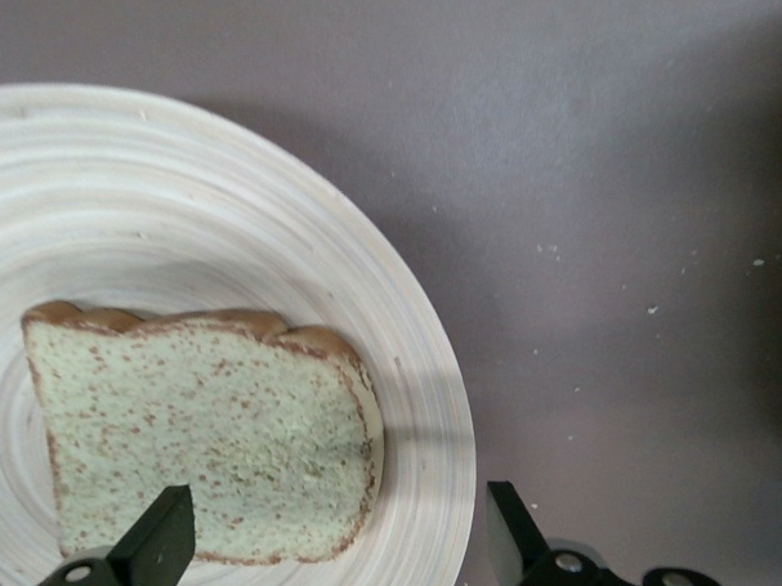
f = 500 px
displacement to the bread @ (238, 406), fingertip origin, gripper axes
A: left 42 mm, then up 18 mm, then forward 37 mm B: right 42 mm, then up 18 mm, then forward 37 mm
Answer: A
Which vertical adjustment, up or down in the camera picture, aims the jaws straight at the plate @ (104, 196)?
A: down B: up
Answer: B
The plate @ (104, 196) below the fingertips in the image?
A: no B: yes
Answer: A
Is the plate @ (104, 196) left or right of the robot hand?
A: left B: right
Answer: A
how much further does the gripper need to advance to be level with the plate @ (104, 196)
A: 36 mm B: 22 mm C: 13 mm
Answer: A
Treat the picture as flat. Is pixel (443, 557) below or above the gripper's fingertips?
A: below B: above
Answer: A
